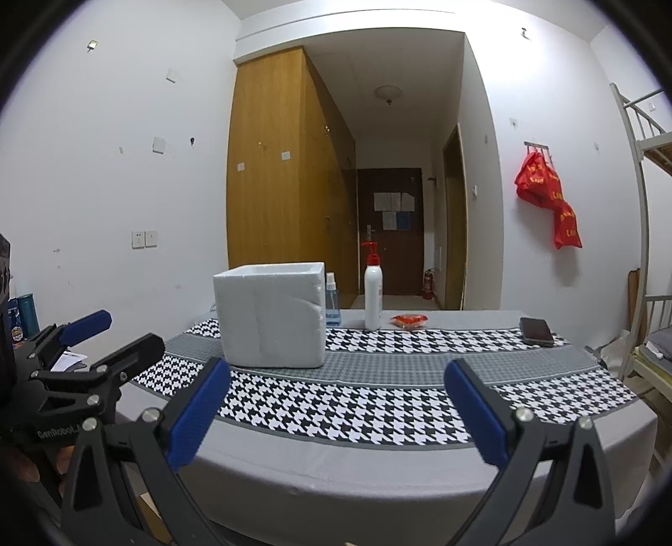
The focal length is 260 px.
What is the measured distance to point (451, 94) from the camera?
1.822 metres

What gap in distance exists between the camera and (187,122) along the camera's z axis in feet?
3.831

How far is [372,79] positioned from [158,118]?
6.579ft

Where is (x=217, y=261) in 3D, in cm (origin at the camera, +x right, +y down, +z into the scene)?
(-83.4, -16.8, 166.6)

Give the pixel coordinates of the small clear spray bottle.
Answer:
(332, 302)

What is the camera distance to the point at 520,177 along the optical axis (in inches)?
43.04

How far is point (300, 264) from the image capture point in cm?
53.9

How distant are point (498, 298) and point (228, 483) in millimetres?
1617

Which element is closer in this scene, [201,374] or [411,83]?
[201,374]

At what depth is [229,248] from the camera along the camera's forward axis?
69.86 inches

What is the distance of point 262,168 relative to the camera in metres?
1.605

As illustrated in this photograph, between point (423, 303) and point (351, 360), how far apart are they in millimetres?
3280

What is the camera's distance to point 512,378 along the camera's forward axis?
0.321 metres

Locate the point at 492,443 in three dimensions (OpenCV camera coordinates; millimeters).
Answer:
(52, 52, 61)

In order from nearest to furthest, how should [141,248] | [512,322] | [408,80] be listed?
[512,322] → [141,248] → [408,80]

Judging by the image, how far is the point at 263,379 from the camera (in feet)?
1.241

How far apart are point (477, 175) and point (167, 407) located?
2099mm

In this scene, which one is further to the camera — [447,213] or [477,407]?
[447,213]
